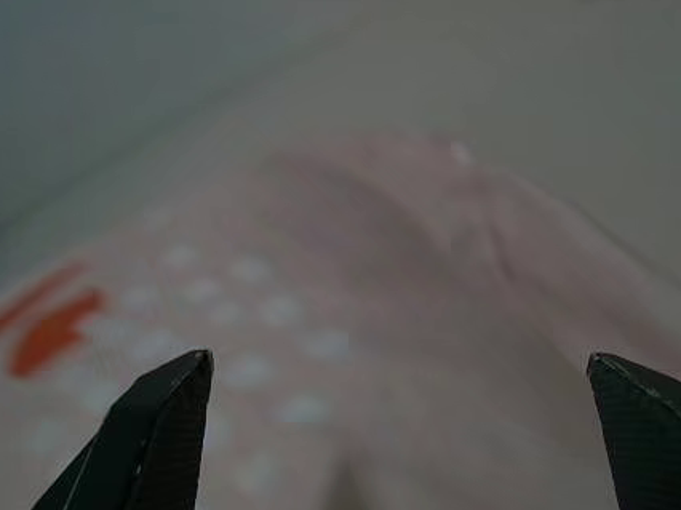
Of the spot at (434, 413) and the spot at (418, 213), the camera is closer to the spot at (434, 413).
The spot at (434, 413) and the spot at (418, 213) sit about 15 centimetres from each other.
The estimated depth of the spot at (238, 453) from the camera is 18 centimetres.
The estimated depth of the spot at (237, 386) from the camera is 20 centimetres.
